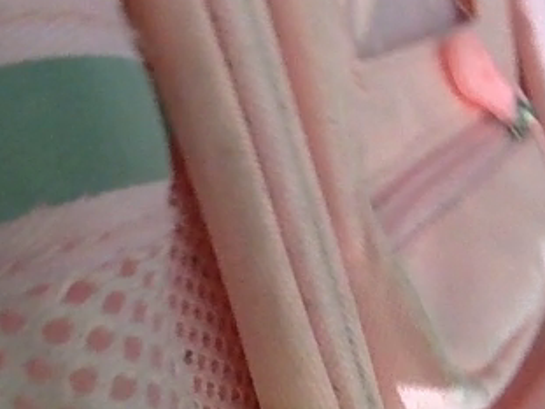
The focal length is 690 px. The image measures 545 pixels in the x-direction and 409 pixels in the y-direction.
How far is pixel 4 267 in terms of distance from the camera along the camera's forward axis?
52mm

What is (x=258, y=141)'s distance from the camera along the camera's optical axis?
0.09 m

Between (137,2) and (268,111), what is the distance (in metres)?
0.02

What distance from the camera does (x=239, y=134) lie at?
8.5 centimetres

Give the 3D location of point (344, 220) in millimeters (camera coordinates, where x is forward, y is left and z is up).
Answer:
(115, -11, -3)

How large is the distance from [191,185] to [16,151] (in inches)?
1.31

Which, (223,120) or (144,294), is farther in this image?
(223,120)

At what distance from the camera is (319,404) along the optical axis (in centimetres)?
9.0

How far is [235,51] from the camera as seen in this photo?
88 mm

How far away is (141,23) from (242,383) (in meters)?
0.05

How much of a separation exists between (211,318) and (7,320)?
39mm

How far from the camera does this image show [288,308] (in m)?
0.09

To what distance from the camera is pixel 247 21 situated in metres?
0.09

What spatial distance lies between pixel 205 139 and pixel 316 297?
2.6 cm

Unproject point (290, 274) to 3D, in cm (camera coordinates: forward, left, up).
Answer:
(9.0, -0.2, -0.9)

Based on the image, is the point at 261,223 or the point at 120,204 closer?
the point at 120,204

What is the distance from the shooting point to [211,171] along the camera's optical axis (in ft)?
0.28

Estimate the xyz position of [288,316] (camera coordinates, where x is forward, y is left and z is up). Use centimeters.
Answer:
(8.8, -0.2, -1.4)

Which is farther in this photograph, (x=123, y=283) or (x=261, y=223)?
(x=261, y=223)

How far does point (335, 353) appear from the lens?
3.67 inches
